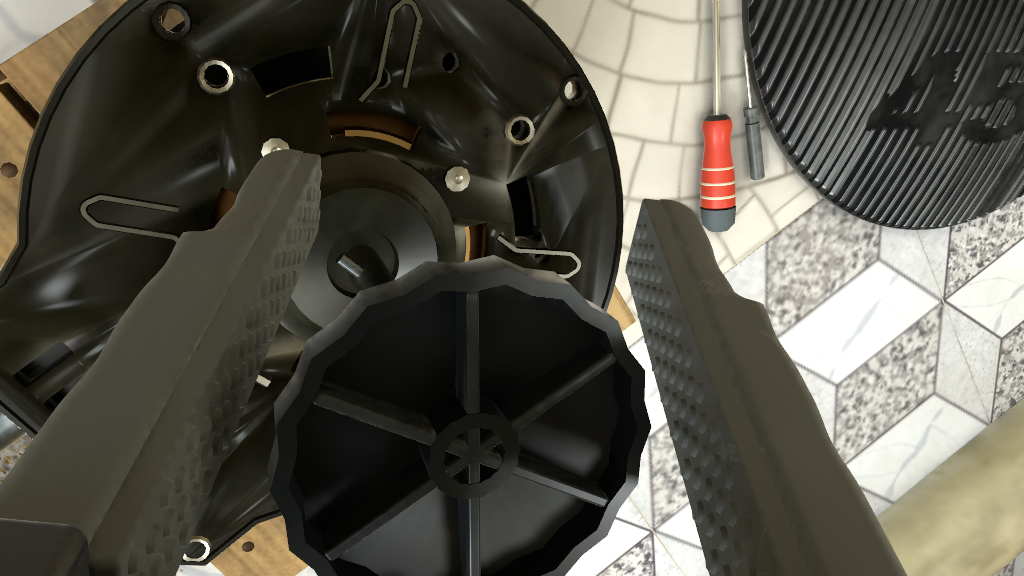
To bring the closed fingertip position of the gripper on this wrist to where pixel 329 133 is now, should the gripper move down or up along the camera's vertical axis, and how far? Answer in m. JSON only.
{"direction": "up", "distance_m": 0.019}

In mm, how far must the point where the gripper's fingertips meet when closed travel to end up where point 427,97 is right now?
36

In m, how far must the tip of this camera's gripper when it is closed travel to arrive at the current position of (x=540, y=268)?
0.044

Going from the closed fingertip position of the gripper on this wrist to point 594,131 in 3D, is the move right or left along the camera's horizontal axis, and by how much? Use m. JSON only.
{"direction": "right", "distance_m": 0.027}

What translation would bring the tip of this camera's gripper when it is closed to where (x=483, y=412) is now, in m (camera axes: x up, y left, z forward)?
(-0.031, -0.003, -0.064)

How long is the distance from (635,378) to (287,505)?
4.6 centimetres

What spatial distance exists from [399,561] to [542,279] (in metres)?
0.044

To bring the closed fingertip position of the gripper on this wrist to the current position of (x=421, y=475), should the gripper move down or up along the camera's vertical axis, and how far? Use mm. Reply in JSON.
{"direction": "down", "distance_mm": 39}

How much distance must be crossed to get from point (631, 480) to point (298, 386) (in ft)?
0.156

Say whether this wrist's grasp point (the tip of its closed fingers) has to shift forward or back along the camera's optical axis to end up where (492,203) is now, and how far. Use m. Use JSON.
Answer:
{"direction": "forward", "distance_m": 0.031}

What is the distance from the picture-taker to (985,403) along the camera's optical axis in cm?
96.6

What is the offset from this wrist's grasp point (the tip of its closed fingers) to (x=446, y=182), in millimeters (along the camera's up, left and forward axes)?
(9, 9, 24)

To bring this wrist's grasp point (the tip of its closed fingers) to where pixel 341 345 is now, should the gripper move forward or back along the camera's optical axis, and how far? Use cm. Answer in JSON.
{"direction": "back", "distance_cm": 7.3}

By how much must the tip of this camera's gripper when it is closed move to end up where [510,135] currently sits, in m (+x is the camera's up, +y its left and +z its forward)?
(0.021, -0.006, 0.027)

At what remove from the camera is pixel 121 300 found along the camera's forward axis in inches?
7.00

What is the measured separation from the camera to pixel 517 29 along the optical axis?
0.188 m

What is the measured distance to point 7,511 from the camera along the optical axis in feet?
0.251

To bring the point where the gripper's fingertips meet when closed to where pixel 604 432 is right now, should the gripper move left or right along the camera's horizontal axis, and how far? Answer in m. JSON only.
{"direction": "right", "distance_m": 0.020}

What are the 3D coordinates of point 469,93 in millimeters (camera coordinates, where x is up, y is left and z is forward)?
(44, 10, 189)

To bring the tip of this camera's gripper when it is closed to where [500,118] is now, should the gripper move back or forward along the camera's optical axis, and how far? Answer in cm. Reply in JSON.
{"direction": "forward", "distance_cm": 2.6}
